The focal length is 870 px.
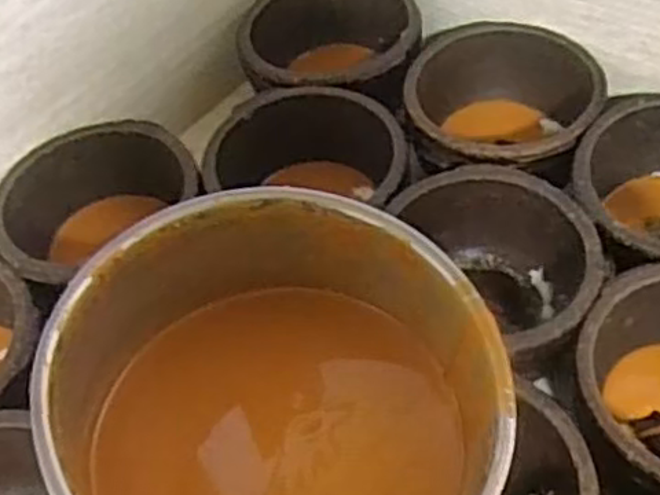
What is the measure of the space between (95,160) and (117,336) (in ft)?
0.915

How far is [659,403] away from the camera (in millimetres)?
531

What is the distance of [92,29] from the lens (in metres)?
0.634

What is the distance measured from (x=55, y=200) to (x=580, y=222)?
0.381 metres

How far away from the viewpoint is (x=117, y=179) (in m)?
0.680

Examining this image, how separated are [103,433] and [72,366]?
7.4 cm

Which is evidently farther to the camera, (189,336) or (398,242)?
(189,336)

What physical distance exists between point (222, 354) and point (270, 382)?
3.3 cm

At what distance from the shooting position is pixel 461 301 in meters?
0.395

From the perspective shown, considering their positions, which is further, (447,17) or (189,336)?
(447,17)

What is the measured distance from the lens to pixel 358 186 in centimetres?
67.4

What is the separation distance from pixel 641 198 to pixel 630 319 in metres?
0.140

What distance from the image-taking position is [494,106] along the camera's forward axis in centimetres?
69.0

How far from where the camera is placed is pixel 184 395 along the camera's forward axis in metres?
0.467

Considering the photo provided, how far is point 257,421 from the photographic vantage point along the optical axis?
19.10 inches

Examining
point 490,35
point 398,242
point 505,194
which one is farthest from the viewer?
point 490,35

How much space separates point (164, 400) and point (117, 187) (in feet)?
0.873

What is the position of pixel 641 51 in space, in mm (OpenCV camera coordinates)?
(228, -143, 621)

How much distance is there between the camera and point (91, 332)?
1.270 feet

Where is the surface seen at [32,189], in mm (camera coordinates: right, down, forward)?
(-215, -42, 643)

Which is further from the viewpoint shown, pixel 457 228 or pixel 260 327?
pixel 457 228

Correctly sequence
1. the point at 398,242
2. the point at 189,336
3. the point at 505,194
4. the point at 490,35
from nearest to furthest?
the point at 398,242 < the point at 189,336 < the point at 505,194 < the point at 490,35

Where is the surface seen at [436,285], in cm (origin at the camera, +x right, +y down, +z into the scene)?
(5.0, 1.8, 40.2)
